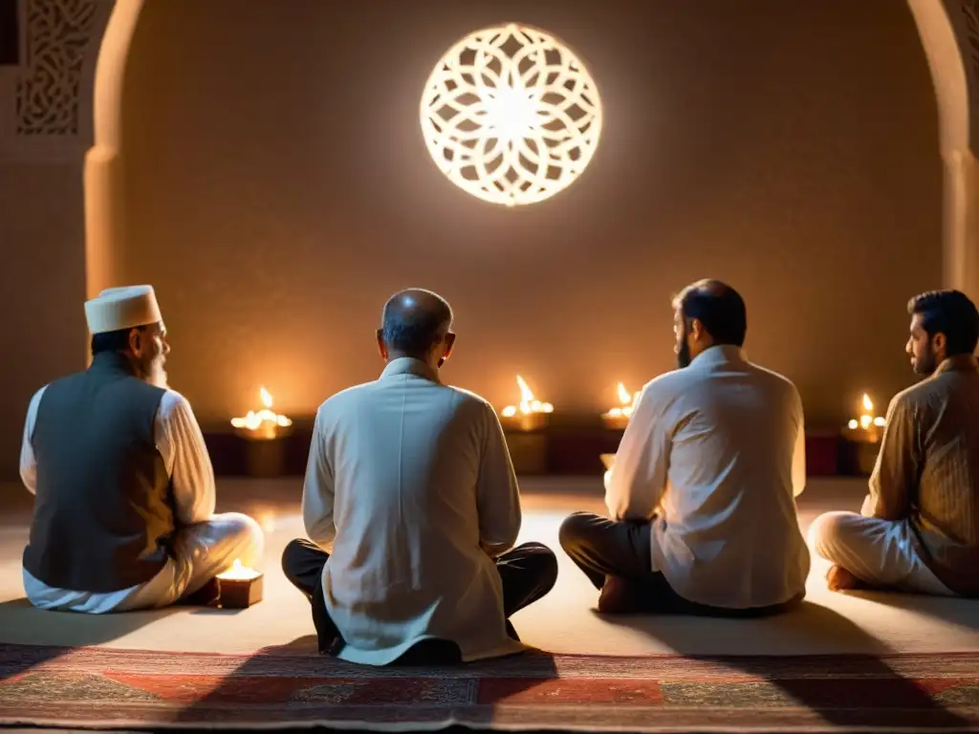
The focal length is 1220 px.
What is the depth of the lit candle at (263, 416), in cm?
680.9
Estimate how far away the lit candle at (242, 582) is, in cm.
377.7
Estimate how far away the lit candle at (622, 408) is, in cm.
687.1
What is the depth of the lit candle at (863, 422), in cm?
673.0
